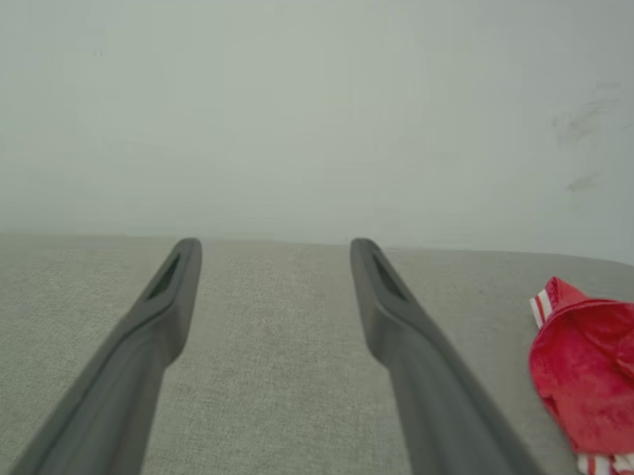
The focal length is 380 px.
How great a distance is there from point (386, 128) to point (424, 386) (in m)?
0.56

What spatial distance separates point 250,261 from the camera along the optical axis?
0.43 meters

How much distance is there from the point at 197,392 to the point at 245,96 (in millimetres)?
472

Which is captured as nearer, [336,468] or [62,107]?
[336,468]

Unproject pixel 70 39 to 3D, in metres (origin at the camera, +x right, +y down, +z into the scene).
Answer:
(-0.409, -0.333, 0.570)

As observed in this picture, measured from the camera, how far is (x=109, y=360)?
65 mm

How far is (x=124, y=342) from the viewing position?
6.9cm

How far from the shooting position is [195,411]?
0.803ft

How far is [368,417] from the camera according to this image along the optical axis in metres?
0.25

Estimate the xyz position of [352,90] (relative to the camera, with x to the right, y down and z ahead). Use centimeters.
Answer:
(5.2, -22.2, 57.3)

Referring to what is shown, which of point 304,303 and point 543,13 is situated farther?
point 543,13

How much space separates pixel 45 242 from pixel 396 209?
546 mm

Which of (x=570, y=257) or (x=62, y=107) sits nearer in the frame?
(x=570, y=257)

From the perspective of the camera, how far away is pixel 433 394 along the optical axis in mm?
69

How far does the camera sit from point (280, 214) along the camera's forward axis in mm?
671

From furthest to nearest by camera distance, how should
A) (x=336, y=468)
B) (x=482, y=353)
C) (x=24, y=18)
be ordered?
(x=24, y=18) → (x=482, y=353) → (x=336, y=468)

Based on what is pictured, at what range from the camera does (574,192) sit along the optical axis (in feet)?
1.99

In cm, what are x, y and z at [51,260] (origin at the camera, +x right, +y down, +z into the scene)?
(-33.0, 2.9, 43.2)

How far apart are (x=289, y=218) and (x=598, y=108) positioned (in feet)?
1.57

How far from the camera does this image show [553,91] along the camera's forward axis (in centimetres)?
54.7

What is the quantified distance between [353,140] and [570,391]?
44.4 cm

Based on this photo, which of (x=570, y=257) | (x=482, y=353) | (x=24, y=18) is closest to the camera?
(x=482, y=353)

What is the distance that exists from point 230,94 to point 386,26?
0.827 feet
